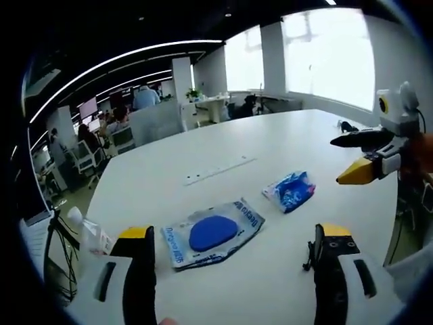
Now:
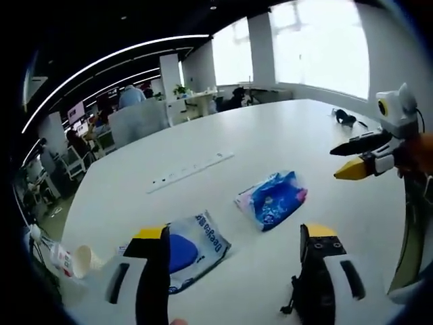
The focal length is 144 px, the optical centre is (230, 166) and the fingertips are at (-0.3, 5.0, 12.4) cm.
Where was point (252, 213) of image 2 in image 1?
[277, 200]
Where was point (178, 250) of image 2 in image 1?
[221, 228]
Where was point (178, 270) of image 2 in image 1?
[223, 243]
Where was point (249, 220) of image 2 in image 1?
[274, 205]
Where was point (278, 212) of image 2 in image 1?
[295, 200]
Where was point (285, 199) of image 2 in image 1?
[299, 191]
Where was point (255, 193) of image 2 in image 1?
[279, 185]
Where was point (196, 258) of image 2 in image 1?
[237, 232]
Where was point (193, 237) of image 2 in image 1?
[233, 217]
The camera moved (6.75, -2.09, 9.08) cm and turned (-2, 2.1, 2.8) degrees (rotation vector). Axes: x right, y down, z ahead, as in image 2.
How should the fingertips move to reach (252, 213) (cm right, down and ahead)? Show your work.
Same point in image 1: (277, 200)
Lens distortion: small
With the camera's turn undone = (277, 200) rotated by (2, -2.1, -2.8) degrees = (272, 192)
Parallax in y = 192 - 213 = -21 px
Pixels from centre = 192 - 166 = 26 px
Depth = (focal length · move down - pixels from centre · move ahead) / parallax = (144 · (-2.09) - 26 · 9.08) / (-21) = (-300.96 - 236.08) / (-21) = -537.04 / (-21) = 25.6 cm
Right of the camera ≈ 4.2 cm
Down from the camera ≈ 8.8 cm
Offset = (right, down, depth) - fingertips = (4.2, 8.8, 25.6) - (-0.3, 5.0, 12.4) = (4.5, 3.8, 13.2) cm
Between the fingers? no
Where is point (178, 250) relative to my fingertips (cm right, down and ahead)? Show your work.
Same point in image 1: (221, 228)
Lens distortion: too large to triangulate
Depth by eye ≈ 20.4 cm
Right of the camera ≈ -8.8 cm
Down from the camera ≈ 14.2 cm
Offset = (right, down, depth) - fingertips = (-8.8, 14.2, 20.4) - (-0.3, 5.0, 12.4) = (-8.5, 9.2, 8.0) cm
Between the fingers? no
